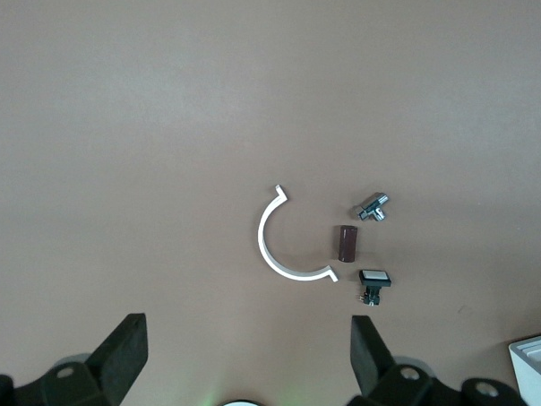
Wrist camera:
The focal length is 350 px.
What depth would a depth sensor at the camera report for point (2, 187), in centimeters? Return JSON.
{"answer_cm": 64.0}
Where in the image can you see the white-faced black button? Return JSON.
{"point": [373, 282]}
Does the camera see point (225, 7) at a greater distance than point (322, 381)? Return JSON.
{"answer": false}
